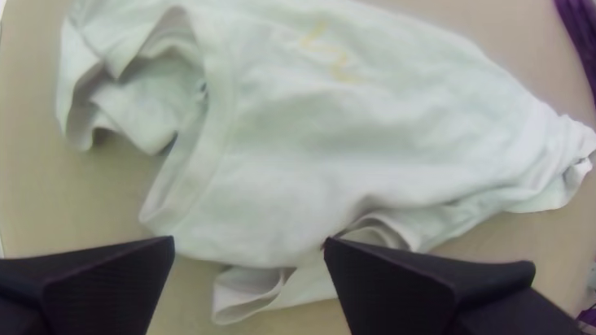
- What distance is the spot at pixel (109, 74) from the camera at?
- 151mm
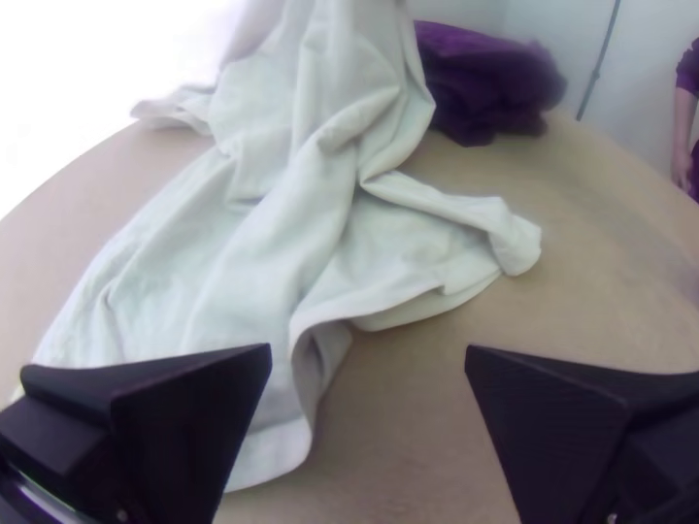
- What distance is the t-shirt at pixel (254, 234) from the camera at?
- 180mm
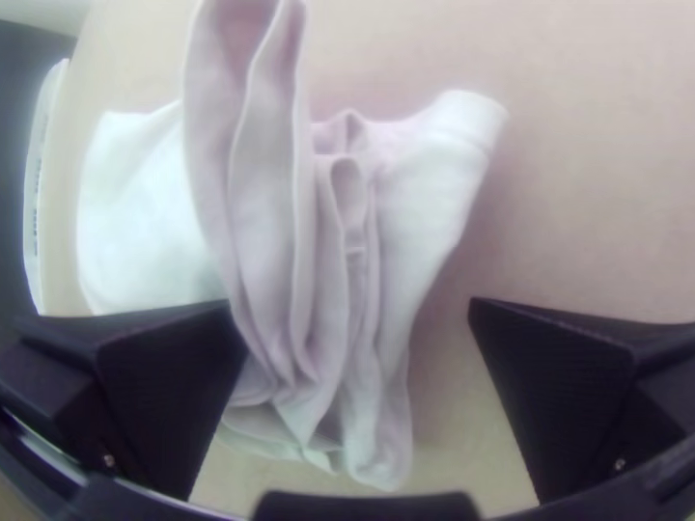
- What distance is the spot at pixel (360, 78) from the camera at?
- 135mm
